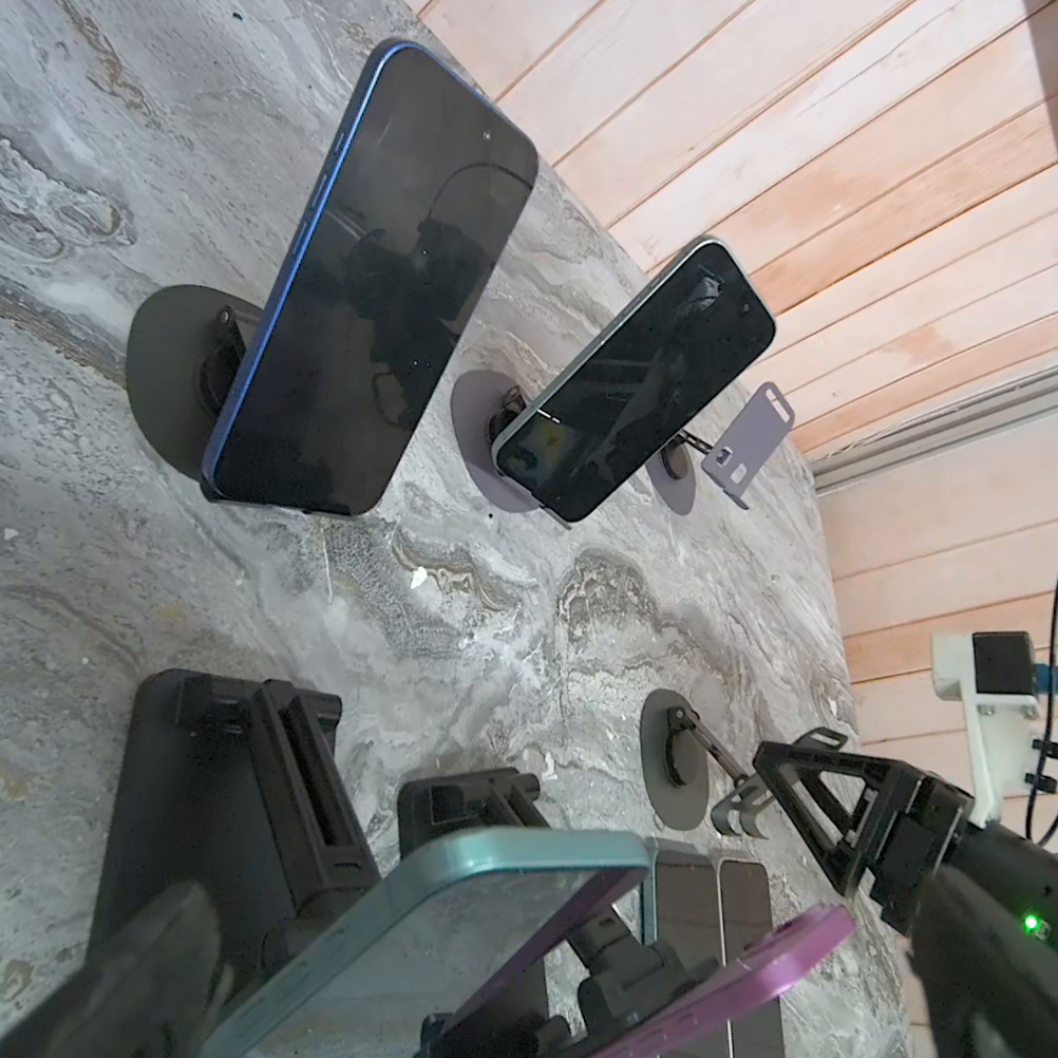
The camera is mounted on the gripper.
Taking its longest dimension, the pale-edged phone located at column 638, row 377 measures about 140 mm.
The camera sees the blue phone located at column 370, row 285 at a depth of 227 mm.
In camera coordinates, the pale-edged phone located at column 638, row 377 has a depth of 335 mm.
